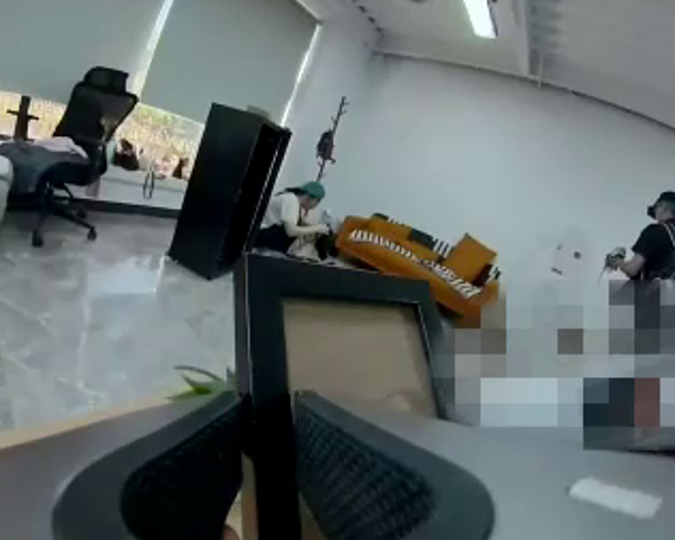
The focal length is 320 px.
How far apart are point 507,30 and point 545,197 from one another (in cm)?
163.3

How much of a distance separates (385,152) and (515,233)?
1.716 m

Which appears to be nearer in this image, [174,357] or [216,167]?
[174,357]

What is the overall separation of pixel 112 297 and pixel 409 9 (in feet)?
11.902

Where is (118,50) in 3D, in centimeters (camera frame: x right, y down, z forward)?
(-150.6, -159.3, 163.5)

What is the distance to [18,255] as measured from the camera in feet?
3.486

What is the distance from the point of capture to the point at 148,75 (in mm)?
1904

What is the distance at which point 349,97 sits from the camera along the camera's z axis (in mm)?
3710

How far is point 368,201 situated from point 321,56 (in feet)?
5.802

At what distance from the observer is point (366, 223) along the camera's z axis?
11.759 feet

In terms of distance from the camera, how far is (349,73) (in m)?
3.510

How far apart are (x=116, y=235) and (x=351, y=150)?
3026 millimetres

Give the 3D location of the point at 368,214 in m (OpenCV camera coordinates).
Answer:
(0.387, -0.672, 3.930)

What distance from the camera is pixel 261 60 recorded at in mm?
2658

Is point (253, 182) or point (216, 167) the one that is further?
point (253, 182)

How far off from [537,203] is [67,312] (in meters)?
3.854

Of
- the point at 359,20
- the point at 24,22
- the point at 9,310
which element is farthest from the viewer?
the point at 359,20

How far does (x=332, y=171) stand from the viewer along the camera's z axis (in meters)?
4.072

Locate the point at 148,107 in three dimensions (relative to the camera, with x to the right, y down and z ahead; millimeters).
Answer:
(-1440, -1281, 2028)

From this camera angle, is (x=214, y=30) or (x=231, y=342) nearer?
(x=231, y=342)

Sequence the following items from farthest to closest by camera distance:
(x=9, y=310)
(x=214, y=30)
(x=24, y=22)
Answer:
1. (x=214, y=30)
2. (x=24, y=22)
3. (x=9, y=310)

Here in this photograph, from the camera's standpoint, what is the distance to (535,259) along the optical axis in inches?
123.92

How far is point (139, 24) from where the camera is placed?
1.650 meters
